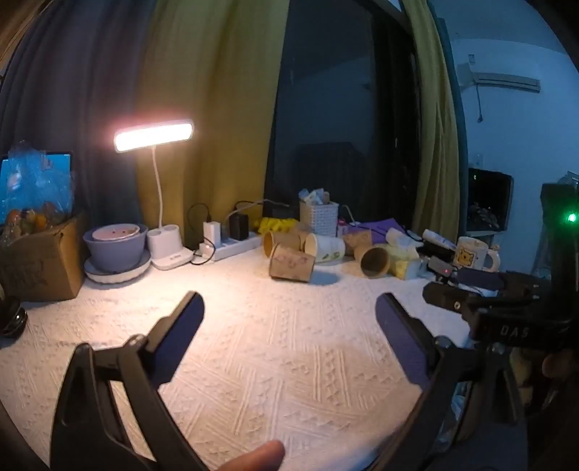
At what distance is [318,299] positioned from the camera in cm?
38.4

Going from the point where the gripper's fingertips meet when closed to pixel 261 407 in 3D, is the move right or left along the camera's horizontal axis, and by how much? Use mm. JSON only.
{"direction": "left", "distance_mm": 27}

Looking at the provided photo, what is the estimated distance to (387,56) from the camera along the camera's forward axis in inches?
35.84

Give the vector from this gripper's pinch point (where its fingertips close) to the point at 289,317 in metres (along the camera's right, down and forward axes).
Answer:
(0.001, 0.094, 0.201)

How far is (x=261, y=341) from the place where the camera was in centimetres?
27.5

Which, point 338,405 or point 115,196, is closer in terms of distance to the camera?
point 338,405

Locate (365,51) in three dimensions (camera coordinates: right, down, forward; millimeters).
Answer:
(476, -1134, 965)

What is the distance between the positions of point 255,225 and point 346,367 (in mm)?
508

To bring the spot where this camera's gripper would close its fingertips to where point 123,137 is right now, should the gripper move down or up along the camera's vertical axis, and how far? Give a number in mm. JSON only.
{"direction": "up", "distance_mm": 198}

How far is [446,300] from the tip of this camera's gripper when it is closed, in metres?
0.123

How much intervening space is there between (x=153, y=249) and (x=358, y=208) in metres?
1.025

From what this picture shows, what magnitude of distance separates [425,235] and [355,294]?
0.354m

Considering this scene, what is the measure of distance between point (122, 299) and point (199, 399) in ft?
0.835

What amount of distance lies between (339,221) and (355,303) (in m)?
0.380

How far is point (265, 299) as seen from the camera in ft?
1.248

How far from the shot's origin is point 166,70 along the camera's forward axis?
1.138 ft

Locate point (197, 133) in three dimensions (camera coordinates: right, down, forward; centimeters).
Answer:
(-23.5, -26.1, 49.7)

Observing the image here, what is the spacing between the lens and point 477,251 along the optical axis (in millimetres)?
409

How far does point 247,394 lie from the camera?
0.189 meters

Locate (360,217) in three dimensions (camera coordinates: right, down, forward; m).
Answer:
(0.410, -0.096, 1.216)

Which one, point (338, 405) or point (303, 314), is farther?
point (303, 314)

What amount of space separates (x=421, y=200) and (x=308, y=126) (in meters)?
0.715

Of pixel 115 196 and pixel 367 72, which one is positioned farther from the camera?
pixel 367 72

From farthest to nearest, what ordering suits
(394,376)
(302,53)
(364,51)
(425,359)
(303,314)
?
(364,51), (302,53), (303,314), (394,376), (425,359)

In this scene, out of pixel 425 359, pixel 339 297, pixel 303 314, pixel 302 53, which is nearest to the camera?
pixel 425 359

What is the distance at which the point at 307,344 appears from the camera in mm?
272

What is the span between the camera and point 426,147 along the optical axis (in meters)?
0.952
